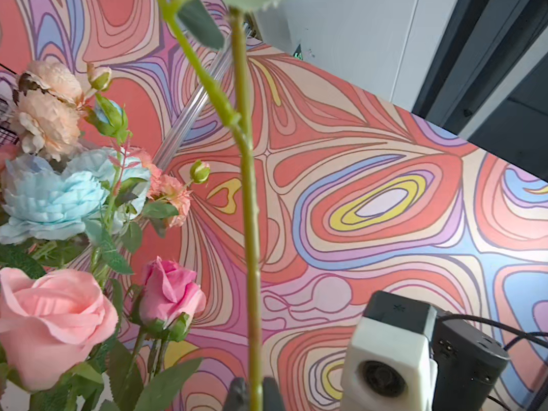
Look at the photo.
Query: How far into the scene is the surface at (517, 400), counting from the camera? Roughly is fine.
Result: Approx. 0.73 meters.
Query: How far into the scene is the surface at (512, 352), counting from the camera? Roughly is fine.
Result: Approx. 0.75 meters.
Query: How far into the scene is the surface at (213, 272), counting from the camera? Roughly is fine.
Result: Approx. 0.89 meters.
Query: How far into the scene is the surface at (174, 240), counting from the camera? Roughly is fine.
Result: Approx. 0.93 meters.
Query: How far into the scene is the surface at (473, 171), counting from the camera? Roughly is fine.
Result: Approx. 0.81 meters.
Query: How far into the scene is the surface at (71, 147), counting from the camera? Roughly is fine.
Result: Approx. 0.39 meters.
